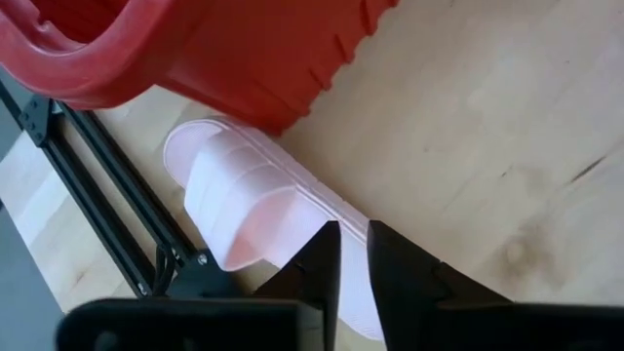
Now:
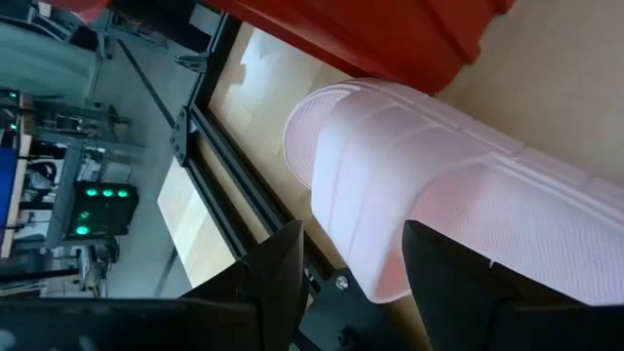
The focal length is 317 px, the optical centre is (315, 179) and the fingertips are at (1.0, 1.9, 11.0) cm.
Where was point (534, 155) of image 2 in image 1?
[321, 187]
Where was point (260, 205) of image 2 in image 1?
[133, 194]
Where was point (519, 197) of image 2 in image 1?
[308, 210]
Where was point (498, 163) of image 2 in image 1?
[299, 190]
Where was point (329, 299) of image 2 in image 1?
[190, 272]
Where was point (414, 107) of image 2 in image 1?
[260, 149]
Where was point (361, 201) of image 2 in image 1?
[221, 206]
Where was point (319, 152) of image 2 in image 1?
[195, 168]
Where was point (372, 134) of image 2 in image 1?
[232, 164]
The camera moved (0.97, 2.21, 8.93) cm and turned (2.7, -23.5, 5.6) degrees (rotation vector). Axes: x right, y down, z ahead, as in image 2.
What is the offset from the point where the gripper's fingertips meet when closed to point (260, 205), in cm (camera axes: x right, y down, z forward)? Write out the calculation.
Match in image 1: (133, 194)
Lens distortion: small, but the parallax is too slight for a reliable depth
Estimated depth: about 30.1 cm
Right of the camera = (x - centre x) * depth / focal length = (260 - 315) * 30.1 / 317 = -5.2 cm
Down from the camera = (y - centre y) * depth / focal length = (205 - 179) * 30.1 / 317 = 2.5 cm
From the fingertips = (right, down, depth) - fingertips = (-5.2, 2.5, 30.1) - (1.0, 1.9, 11.0) = (-6.2, 0.6, 19.1) cm
Between the fingers? no
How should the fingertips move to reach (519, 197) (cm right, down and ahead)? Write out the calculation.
Match in image 1: (308, 210)
Lens distortion: small
Without the rotation = (308, 210) rotated by (-2.7, 23.5, -5.6) degrees = (449, 222)
Disparity in x = 449 - 519 = -70 px
Pixels from centre = 449 - 315 = 134 px
Depth = (focal length * move right - pixels from centre * move ahead) / disparity = (317 * 0.97 - 134 * 8.93) / (-70) = (307.49 - 1196.62) / (-70) = -889.13 / (-70) = 12.7 cm
Right of the camera = (x - centre x) * depth / focal length = (519 - 315) * 12.7 / 317 = 8.2 cm
Down from the camera = (y - centre y) * depth / focal length = (197 - 179) * 12.7 / 317 = 0.7 cm
From the fingertips = (right, down, depth) - fingertips = (8.2, 0.7, 12.7) - (1.0, 1.9, 11.0) = (7.2, -1.2, 1.7) cm
Between the fingers? no
